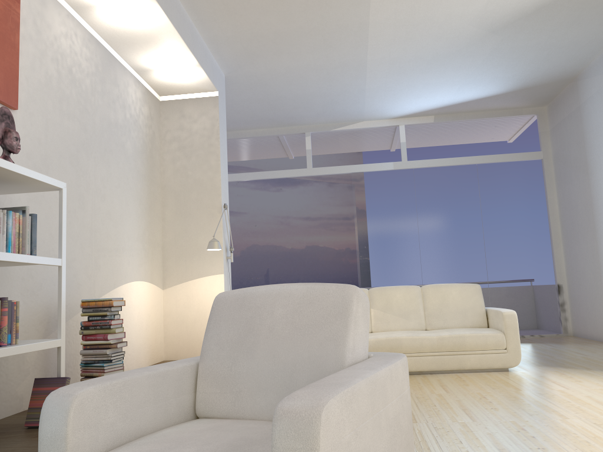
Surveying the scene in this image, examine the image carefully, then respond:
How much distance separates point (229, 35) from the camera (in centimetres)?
555

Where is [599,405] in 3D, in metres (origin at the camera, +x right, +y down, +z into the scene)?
(1.95, 1.17, 3.42)

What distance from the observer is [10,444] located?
100 inches

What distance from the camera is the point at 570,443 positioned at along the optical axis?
2.65 m

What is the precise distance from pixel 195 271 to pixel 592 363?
4.23m

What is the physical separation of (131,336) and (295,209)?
954cm

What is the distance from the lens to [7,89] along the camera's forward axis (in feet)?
11.0

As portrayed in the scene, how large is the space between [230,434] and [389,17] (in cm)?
479

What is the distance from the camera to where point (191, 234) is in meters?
5.97

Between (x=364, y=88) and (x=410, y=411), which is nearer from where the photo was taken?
(x=410, y=411)

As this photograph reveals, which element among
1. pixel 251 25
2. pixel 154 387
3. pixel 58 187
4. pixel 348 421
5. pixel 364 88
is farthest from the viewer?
pixel 364 88

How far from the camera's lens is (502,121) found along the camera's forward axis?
8.67 metres

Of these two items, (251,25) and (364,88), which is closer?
(251,25)

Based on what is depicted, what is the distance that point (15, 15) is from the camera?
347 centimetres

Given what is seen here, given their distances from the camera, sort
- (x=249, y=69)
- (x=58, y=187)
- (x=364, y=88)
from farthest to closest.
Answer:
(x=364, y=88)
(x=249, y=69)
(x=58, y=187)

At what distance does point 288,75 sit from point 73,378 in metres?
4.35

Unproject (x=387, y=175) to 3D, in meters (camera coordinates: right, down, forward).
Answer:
(1.40, -0.81, 8.45)

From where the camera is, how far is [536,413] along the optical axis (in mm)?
3288

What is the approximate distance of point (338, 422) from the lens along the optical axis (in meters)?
1.24

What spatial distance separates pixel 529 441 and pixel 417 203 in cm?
586

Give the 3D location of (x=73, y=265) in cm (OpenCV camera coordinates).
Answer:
(-177, 30, 406)

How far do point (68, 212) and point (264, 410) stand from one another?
9.43 feet
